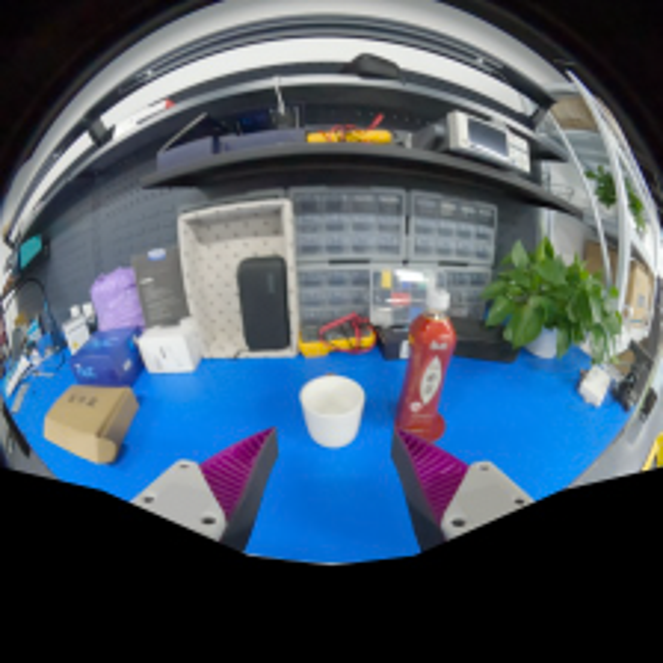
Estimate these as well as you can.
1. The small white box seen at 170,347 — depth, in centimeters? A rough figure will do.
About 51 centimeters.
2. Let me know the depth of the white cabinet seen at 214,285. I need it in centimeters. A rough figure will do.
About 60 centimeters.
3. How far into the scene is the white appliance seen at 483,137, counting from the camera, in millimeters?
About 321 millimeters.
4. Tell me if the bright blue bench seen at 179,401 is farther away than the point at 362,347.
No.
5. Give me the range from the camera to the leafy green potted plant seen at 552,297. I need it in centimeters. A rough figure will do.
About 43 centimeters.
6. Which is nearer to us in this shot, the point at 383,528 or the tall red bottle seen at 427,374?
The point at 383,528.
